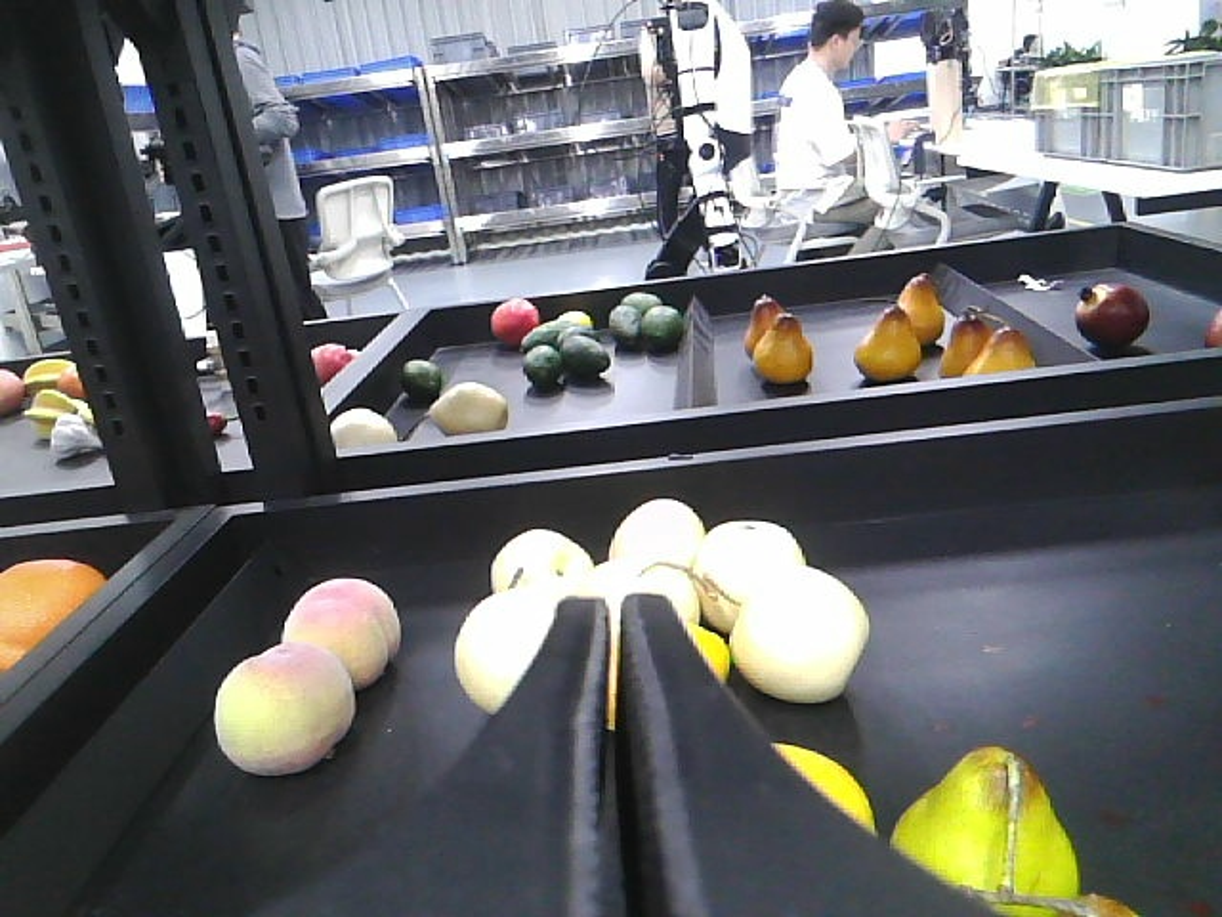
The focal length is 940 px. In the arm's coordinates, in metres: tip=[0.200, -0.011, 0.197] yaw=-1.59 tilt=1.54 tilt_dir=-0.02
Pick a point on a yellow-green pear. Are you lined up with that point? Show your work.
Yellow-green pear: at (984, 828)
Spot straight below the gripper: below the image
Gap right in the image ≈ 0.137 m
Gap up in the image ≈ 0.191 m
Image right, in the arm's axes = (cos(yaw), sin(yaw)) = (cos(-1.59), sin(-1.59)) = (-0.019, -1.000)
Image up, in the arm's axes = (-sin(yaw), cos(yaw)) = (1.000, -0.019)
Move = gap right * image right + gap up * image up = 0.137 * (-0.019, -1.000) + 0.191 * (1.000, -0.019) = (0.188, -0.141) m
Goal = tip + move = (0.200, -0.011) + (0.188, -0.141) = (0.388, -0.152) m
Length of the move = sqrt(0.188^2 + (-0.141)^2) = 0.235 m
Lined up (within 0.02 m)? 0.235 >= 0.02, so no
